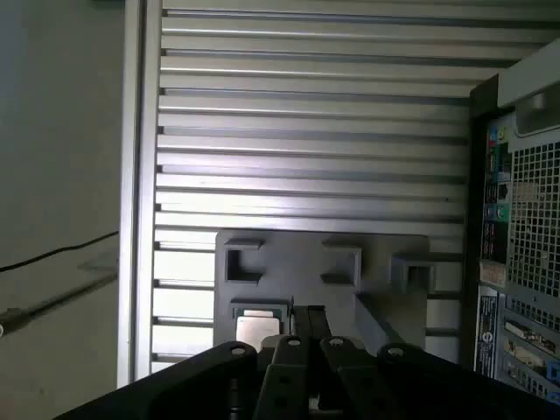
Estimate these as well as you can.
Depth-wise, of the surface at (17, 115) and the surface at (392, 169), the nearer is the surface at (392, 169).
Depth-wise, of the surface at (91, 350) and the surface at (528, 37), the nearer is the surface at (528, 37).
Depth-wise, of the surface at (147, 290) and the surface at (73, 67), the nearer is the surface at (147, 290).
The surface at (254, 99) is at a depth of 35 cm.
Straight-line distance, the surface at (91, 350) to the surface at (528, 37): 143 cm.
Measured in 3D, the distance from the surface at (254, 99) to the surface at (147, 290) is 23 cm.
